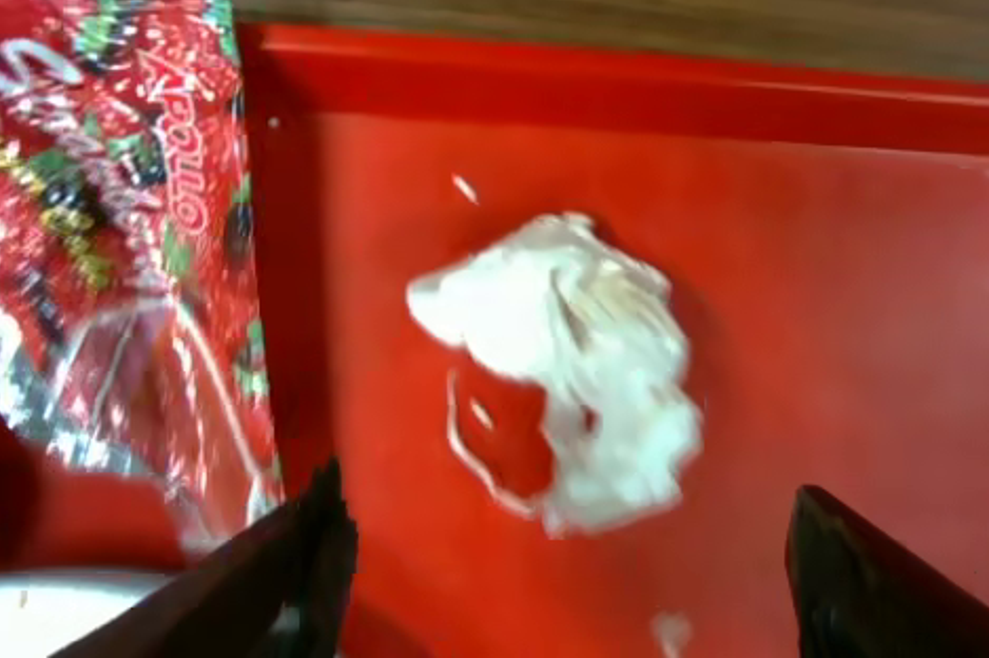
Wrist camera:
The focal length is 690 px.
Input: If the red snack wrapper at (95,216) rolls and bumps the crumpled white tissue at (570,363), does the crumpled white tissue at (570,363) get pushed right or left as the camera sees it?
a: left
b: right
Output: b
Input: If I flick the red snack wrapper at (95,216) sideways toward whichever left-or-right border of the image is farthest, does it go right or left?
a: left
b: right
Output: b
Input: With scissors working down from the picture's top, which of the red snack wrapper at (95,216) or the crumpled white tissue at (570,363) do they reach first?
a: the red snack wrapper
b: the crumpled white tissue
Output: a
